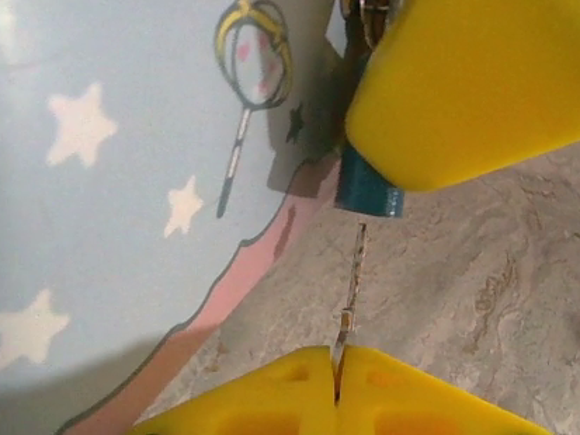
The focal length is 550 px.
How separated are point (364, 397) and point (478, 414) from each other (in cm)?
1.5

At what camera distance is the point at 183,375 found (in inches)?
7.61

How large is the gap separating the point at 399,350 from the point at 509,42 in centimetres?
19.7

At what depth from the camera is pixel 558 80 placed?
0.203 feet

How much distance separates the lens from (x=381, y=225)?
269 mm

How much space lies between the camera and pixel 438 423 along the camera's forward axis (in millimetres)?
72

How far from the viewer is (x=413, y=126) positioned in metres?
0.072

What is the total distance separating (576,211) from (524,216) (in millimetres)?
62

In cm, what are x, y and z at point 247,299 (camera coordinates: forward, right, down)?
(21.8, -1.6, 3.1)

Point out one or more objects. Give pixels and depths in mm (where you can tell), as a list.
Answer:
- key (351, 279)
- padlock (367, 191): 80 mm

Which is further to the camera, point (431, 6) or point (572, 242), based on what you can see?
point (572, 242)

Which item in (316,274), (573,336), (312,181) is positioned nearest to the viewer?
(312,181)

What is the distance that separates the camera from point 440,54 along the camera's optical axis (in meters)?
0.066

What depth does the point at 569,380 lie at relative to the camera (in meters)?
0.287

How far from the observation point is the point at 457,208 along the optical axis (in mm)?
303

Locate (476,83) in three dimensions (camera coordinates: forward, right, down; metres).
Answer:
(0.066, 0.023, -0.017)

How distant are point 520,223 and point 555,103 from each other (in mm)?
286
